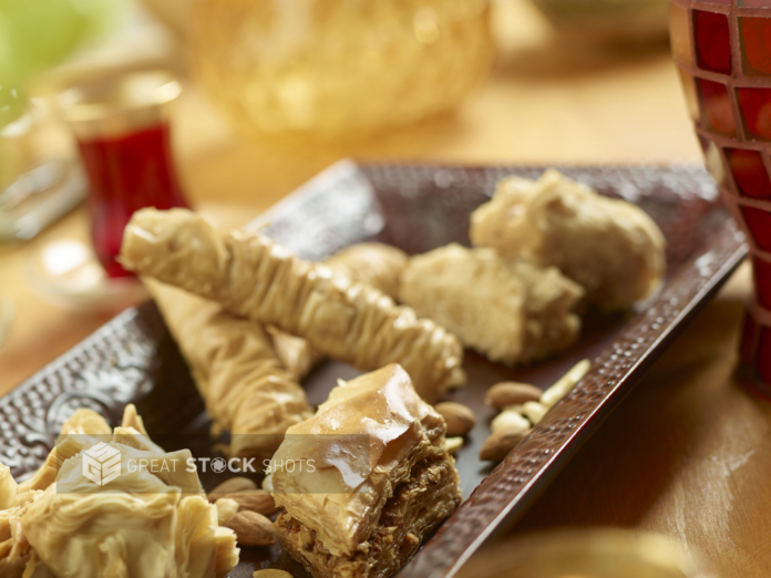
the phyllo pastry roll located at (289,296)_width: 2.2 cm
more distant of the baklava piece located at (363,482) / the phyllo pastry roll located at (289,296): The phyllo pastry roll
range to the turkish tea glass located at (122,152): 63.2 cm
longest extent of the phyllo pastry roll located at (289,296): 11.2 cm
